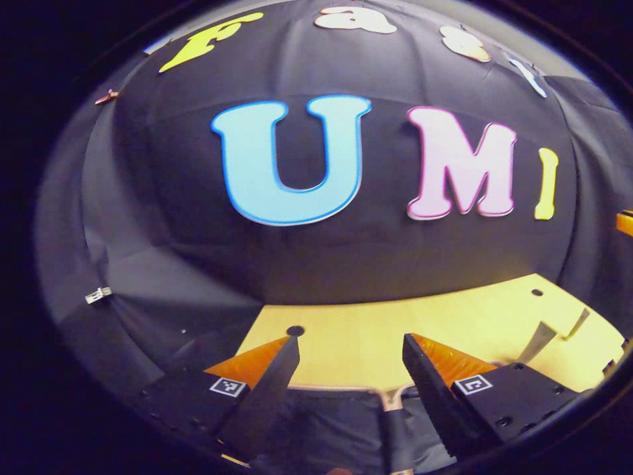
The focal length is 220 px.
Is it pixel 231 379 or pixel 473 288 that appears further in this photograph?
pixel 473 288

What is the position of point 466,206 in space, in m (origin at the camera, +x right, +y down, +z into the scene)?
(0.372, -0.091, 0.427)

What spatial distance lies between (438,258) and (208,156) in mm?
656

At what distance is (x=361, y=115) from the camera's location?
1.198ft

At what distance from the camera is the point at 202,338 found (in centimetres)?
54.9

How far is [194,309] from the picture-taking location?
0.554m

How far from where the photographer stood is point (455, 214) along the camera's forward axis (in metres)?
0.442

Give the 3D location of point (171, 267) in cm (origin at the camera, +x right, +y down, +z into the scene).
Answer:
(-44.8, 9.8, 53.0)

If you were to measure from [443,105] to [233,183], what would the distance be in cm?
53.3

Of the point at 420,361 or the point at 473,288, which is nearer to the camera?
the point at 420,361

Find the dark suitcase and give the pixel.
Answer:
(349, 415)

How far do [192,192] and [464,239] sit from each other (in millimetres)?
724

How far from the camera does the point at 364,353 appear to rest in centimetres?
43.0

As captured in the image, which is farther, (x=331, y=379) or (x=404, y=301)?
(x=404, y=301)

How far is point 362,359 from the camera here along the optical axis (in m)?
0.409

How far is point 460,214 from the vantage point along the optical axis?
44.0 cm

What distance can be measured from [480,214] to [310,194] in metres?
0.443

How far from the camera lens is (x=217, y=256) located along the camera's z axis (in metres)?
0.542
